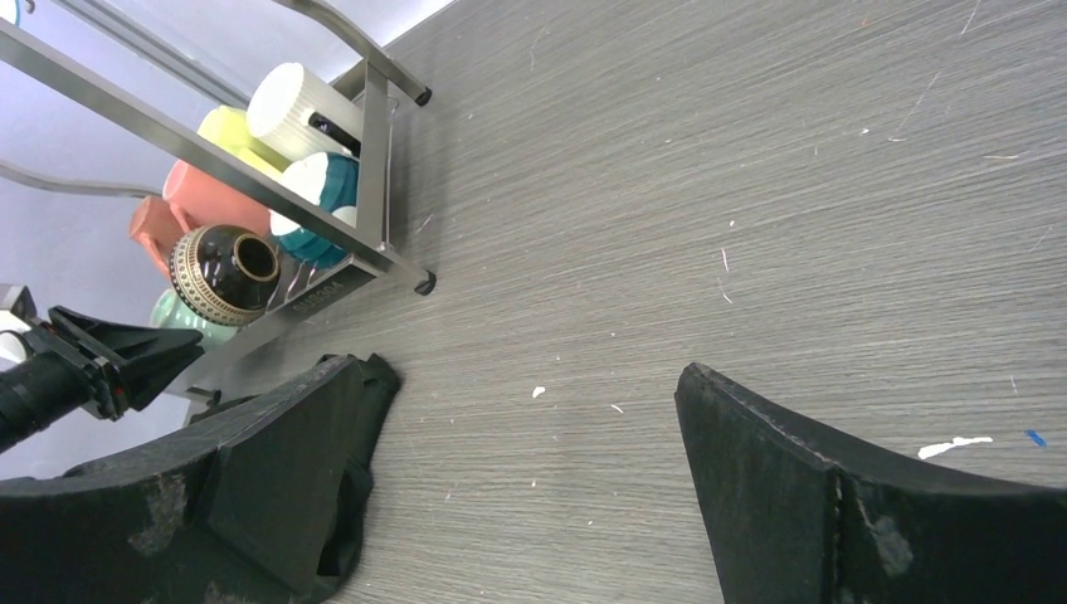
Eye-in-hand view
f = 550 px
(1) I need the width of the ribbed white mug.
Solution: Roughly 8.0cm
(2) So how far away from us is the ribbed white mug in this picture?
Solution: Roughly 50.7cm
